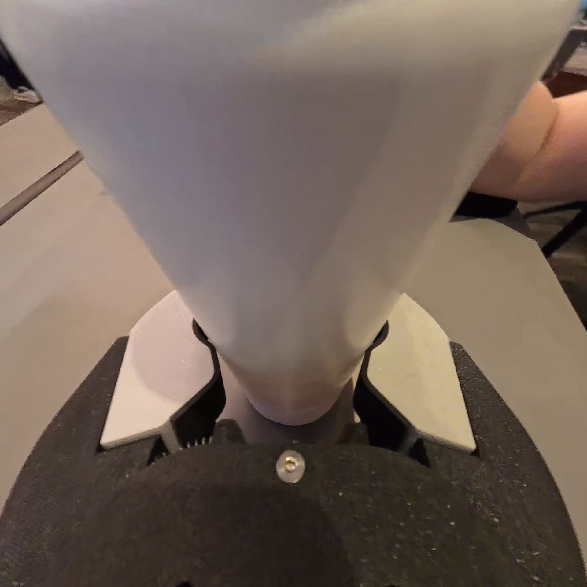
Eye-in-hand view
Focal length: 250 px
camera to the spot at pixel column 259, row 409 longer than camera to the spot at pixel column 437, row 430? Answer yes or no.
yes

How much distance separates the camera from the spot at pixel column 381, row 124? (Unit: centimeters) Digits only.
3.0

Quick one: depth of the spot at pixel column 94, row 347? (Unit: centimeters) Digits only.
19.2

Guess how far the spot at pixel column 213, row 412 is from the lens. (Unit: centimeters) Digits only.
7.2

